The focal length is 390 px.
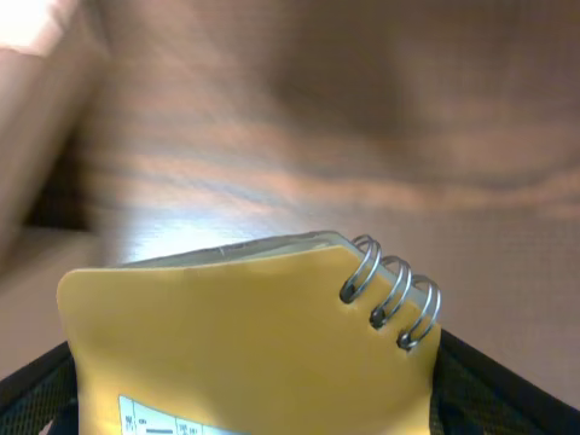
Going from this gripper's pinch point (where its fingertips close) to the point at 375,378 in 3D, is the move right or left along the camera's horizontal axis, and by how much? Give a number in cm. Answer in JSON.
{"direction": "right", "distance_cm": 2.4}

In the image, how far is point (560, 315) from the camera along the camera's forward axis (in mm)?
245

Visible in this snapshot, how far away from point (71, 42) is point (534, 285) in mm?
295

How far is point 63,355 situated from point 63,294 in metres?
0.013

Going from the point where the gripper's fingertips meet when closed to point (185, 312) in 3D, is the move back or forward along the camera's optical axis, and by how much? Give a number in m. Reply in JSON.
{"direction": "back", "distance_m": 0.019}

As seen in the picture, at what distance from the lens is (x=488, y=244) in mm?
233

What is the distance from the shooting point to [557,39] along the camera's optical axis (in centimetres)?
21.0

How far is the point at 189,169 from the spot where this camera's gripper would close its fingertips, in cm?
14.5

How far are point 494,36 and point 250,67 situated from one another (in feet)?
0.420

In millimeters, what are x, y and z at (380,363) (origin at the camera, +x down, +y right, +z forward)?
(30, 18, 82)

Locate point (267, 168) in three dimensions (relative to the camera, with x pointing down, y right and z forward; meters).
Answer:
(-0.027, -0.013, 0.217)

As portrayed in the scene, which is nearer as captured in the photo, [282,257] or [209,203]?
[282,257]

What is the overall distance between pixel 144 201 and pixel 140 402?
0.157 meters

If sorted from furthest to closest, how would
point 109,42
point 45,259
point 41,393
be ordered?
point 45,259 > point 109,42 > point 41,393

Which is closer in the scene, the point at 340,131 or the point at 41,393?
the point at 41,393

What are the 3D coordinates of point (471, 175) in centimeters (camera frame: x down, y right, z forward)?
(-2.3, 10.1, 22.3)

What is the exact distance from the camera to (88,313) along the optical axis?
7.5 centimetres

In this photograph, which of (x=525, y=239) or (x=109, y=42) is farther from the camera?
(x=525, y=239)

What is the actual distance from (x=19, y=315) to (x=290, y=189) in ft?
0.598

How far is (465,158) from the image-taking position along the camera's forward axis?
0.726 feet

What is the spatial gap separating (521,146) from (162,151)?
0.198 meters

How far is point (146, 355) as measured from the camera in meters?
0.077

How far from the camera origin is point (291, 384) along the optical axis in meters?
0.081

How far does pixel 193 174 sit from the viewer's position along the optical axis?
216mm

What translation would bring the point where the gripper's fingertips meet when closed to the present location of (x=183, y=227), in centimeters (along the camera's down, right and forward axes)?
(-2.8, -5.6, 12.8)

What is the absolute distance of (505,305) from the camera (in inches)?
9.53

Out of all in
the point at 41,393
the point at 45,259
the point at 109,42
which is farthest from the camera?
the point at 45,259
